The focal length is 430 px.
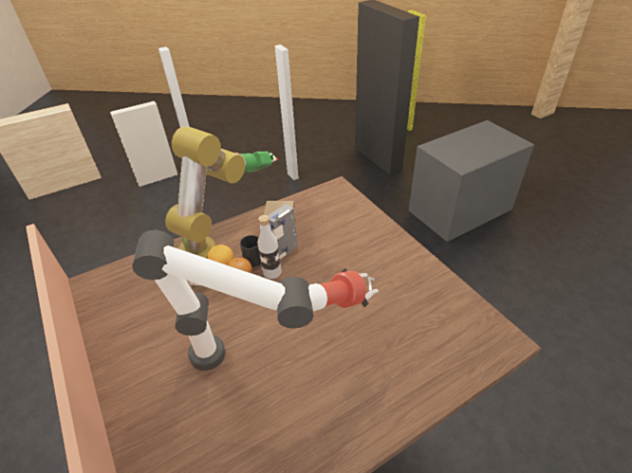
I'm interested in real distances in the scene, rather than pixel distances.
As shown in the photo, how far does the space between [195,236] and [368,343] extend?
0.64 metres

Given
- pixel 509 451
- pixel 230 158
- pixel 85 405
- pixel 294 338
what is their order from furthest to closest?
pixel 509 451, pixel 230 158, pixel 294 338, pixel 85 405

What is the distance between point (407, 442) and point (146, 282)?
0.93 meters

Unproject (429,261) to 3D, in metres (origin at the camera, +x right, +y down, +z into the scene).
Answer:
(0.383, 0.084, 1.450)

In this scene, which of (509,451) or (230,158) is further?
(509,451)

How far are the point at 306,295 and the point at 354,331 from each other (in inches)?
16.17

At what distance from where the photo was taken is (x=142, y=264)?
2.980ft

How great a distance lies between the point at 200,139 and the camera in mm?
1280

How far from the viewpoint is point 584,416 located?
6.033 ft

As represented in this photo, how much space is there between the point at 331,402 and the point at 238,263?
0.52m

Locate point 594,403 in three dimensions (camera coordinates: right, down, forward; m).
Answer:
(1.242, 0.745, 1.880)

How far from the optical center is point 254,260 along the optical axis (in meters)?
1.44

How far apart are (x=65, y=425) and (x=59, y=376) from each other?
0.12 m

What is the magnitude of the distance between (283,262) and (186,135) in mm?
503

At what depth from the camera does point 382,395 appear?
1102mm

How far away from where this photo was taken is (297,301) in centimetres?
86.6

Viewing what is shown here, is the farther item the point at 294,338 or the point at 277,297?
the point at 294,338

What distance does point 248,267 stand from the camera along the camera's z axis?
1.39 m

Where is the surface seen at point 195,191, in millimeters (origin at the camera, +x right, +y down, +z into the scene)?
(-369, -137, 1356)

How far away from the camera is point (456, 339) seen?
121.5 centimetres

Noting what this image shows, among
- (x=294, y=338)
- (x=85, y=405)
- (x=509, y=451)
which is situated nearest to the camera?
(x=85, y=405)

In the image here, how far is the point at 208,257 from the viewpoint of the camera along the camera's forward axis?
1.43 m
